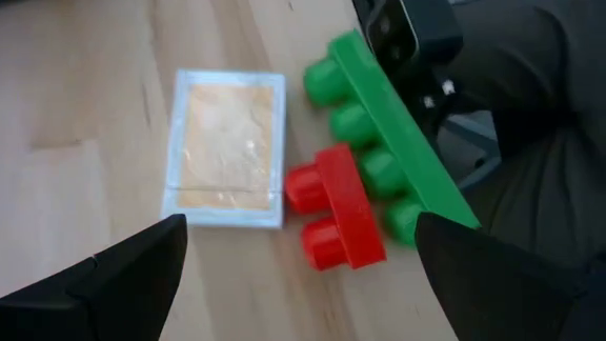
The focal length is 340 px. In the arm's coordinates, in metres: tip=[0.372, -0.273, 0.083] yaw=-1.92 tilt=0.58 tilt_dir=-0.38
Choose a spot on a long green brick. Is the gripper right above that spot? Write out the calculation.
Long green brick: pixel (347, 84)
Going straight down, the gripper lands at: (285, 235)
Error right in the picture: about 0.035 m
Error up in the picture: about 0.085 m
Picture right, in the arm's axes = (cos(yaw), sin(yaw)) = (cos(-1.92), sin(-1.92)) = (-0.342, -0.940)
Picture up, in the arm's axes = (-sin(yaw), cos(yaw)) = (0.940, -0.342)
Move = error right * picture right + error up * picture up = 0.035 * (-0.342, -0.940) + 0.085 * (0.940, -0.342) = (0.068, -0.062) m
Goal = tip + move = (0.372, -0.273) + (0.068, -0.062) = (0.440, -0.335) m
Distance to move = sqrt(0.068^2 + (-0.062)^2) = 0.092 m
Lined up (within 0.02 m)? 0.092 >= 0.02, so no
